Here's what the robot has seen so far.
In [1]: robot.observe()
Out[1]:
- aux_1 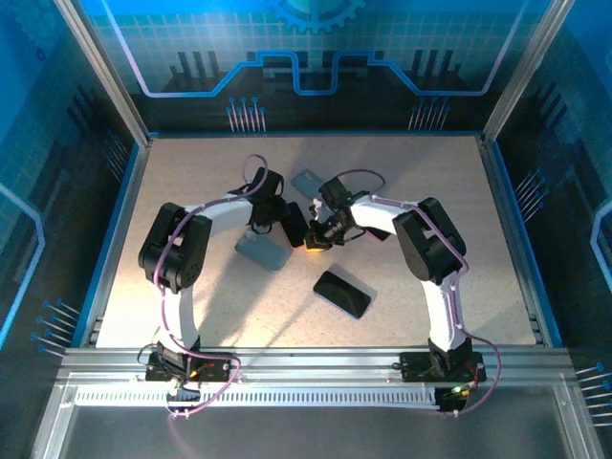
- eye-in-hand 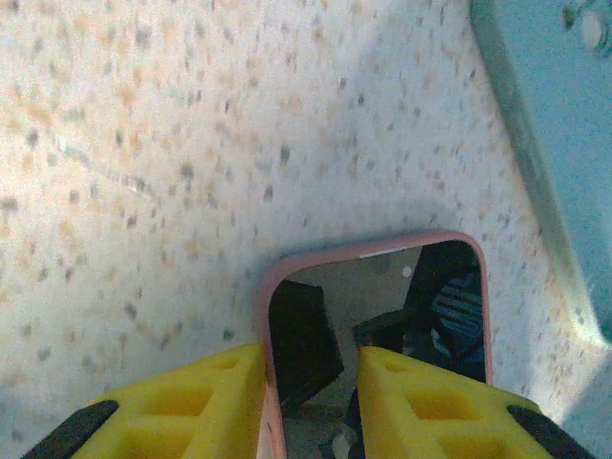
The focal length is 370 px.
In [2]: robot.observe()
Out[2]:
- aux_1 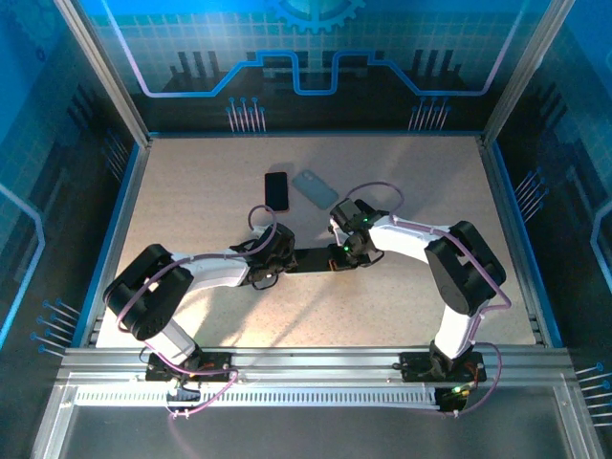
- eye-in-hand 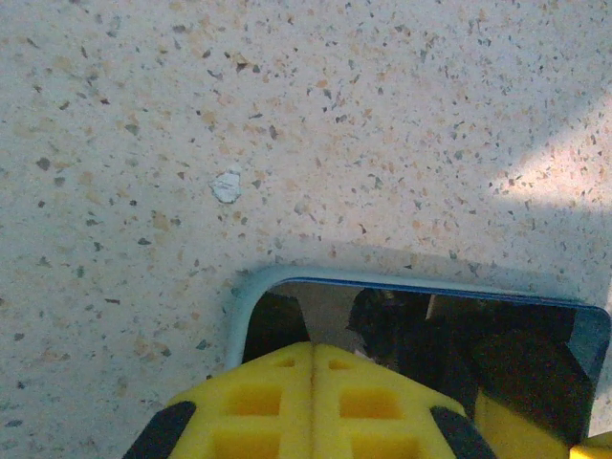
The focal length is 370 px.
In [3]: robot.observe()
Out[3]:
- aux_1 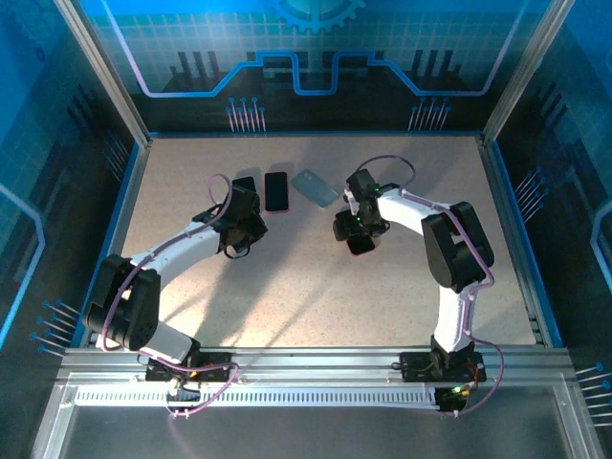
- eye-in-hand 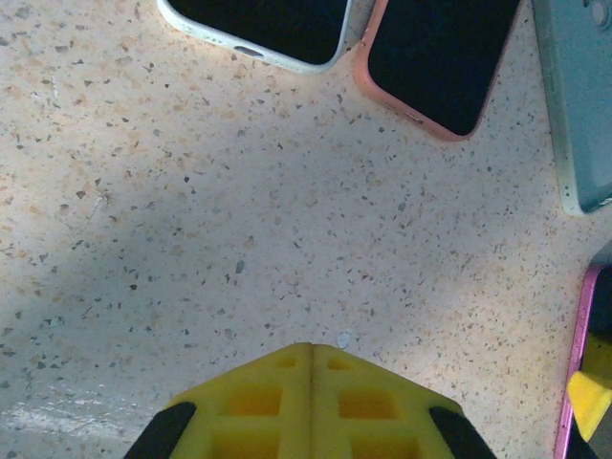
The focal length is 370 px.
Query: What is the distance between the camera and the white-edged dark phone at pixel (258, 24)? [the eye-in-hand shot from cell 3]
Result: ~14.0 centimetres
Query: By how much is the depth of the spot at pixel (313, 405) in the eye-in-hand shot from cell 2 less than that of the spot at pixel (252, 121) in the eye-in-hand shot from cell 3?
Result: 9.0 centimetres
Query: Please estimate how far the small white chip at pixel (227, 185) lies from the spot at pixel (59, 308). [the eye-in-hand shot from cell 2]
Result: ~4.7 centimetres
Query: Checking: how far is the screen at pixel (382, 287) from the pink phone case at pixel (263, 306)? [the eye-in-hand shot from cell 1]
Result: ~3.6 centimetres
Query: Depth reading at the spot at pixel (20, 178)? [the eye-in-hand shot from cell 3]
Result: ~12.4 centimetres
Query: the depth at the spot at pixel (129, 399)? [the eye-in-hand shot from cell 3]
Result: ~14.4 centimetres
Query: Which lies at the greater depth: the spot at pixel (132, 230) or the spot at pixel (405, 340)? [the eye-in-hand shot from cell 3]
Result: the spot at pixel (405, 340)
